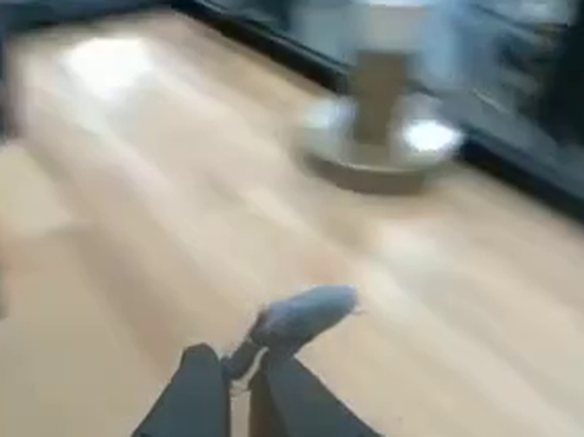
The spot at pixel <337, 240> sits 39 cm from the camera.
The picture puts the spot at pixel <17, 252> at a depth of 35 cm.
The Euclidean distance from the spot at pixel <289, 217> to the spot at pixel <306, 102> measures 16 cm.
